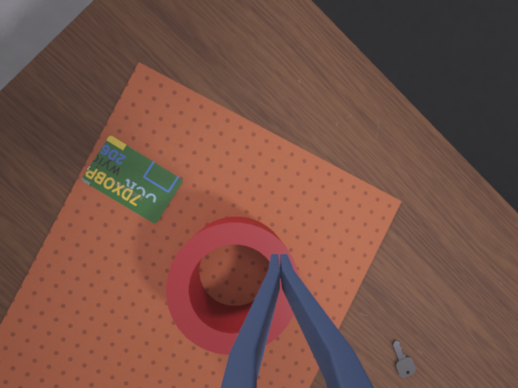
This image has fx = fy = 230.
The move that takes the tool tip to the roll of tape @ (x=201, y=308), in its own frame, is 0.065m left, 0.075m down and 0.039m forward.
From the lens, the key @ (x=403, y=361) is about 0.258m away.
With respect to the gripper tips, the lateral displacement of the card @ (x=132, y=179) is 0.143m left.
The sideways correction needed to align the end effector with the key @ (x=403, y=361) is 0.146m right.
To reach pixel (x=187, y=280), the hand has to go left.
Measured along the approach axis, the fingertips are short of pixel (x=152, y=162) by 0.106m.
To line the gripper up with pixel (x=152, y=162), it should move 0.123m left and 0.047m up.
